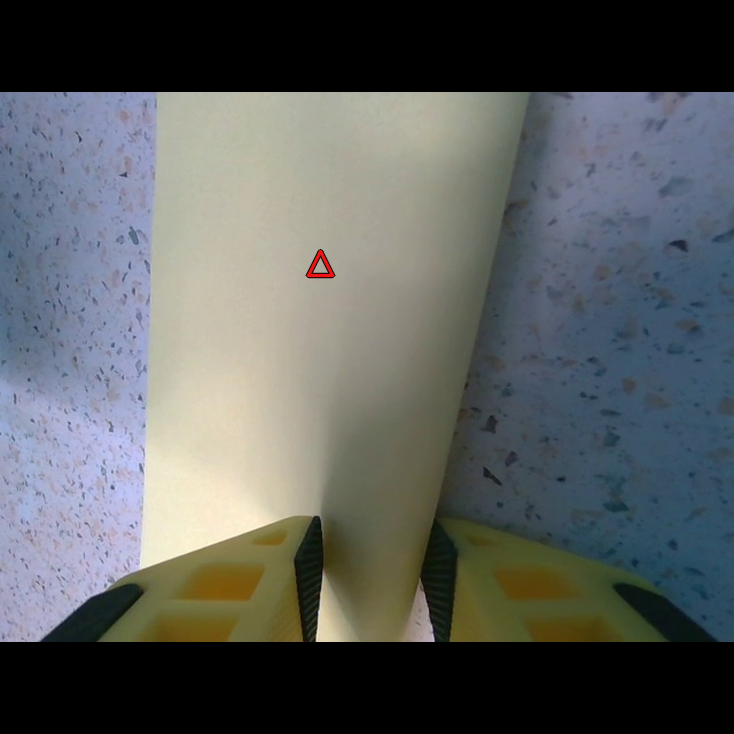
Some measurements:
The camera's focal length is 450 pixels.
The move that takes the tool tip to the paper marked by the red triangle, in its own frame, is 0.5 inches left, 2.0 inches up and 1.0 inches forward.
